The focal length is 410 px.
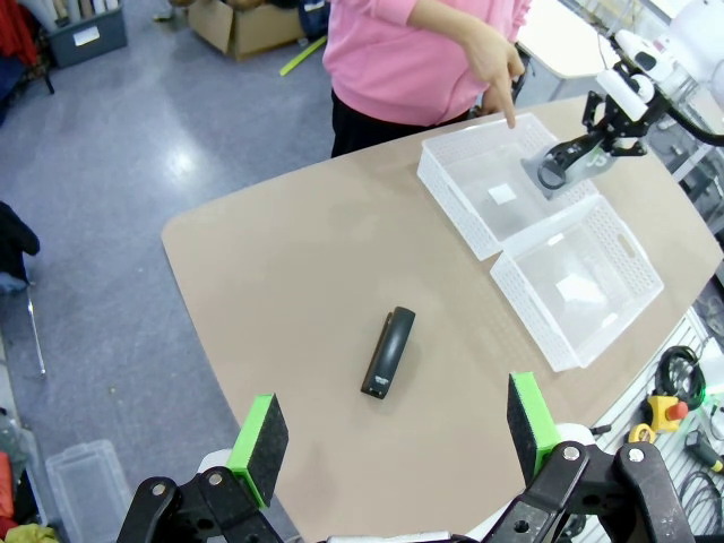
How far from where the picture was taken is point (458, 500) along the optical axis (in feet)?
1.57

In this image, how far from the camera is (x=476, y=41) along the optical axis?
1.800 ft

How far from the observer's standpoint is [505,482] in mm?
499

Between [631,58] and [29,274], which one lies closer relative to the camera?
[631,58]

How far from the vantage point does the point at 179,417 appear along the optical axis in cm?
125.7

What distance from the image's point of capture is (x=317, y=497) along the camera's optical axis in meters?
0.46

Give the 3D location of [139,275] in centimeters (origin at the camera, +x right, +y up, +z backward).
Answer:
(-87.8, 1.1, -144.6)

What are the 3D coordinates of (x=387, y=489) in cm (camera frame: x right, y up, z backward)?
(3.0, -26.7, -47.3)

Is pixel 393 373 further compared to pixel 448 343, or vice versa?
pixel 448 343

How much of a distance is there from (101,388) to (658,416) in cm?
166.5

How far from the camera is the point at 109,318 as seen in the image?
1.35m

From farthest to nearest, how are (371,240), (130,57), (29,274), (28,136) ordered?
(130,57) > (28,136) > (29,274) > (371,240)

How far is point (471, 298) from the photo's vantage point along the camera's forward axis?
61.3 cm

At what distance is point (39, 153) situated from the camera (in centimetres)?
159.9

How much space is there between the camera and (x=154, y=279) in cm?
145.0

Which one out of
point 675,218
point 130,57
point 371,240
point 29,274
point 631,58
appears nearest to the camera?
point 631,58

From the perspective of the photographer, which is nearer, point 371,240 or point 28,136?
point 371,240

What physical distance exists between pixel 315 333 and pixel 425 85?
21.24 inches

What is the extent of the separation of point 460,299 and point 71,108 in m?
2.36

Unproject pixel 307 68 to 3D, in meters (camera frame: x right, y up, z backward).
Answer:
(-0.322, 1.190, -2.108)

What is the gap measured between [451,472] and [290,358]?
0.26 metres

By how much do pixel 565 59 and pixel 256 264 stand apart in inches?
44.63

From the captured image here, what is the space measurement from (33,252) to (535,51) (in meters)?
1.96
